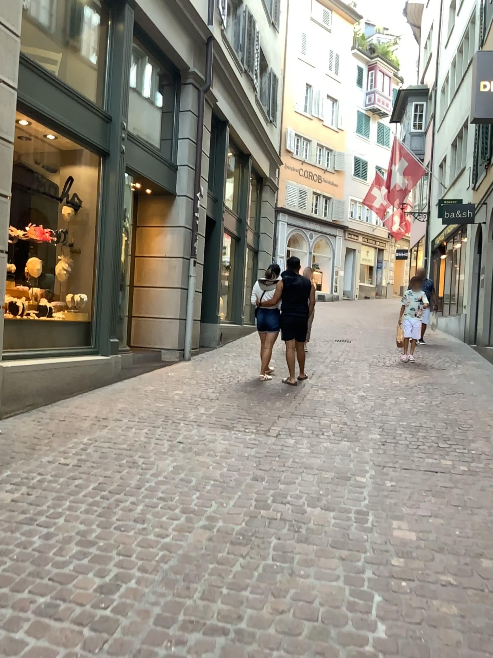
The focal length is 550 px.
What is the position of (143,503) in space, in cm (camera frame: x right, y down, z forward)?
(-58, 103, 311)

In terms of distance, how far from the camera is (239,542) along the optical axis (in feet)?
8.91

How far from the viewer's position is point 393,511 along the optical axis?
3117 millimetres

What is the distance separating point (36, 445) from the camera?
403 cm

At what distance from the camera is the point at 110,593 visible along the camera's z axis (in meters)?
2.24

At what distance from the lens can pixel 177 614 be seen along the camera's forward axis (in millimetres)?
2129

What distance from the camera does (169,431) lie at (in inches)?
175

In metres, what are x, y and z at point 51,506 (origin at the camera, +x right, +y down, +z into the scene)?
(-1.07, 1.02, 3.02)

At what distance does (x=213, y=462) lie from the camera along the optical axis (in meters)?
3.82

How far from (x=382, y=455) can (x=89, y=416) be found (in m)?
2.49

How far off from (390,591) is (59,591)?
1384 millimetres

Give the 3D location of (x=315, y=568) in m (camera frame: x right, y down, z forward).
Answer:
(0.32, 1.12, 2.49)

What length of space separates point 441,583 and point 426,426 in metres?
2.66

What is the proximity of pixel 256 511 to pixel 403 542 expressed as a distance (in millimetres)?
799

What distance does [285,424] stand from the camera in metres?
4.85

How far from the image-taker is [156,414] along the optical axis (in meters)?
4.95
